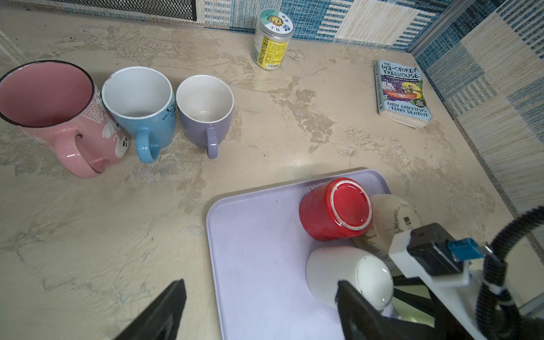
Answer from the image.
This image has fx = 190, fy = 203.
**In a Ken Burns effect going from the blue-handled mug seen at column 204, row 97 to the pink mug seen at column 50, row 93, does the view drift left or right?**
left

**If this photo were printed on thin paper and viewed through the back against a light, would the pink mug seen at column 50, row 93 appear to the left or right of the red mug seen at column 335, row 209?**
right

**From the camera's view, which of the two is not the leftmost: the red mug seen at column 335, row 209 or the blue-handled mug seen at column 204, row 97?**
the red mug

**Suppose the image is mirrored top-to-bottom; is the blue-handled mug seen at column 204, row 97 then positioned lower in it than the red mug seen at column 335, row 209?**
yes

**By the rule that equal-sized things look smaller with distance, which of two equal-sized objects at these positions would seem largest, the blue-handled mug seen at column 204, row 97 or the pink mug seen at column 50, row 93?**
the pink mug

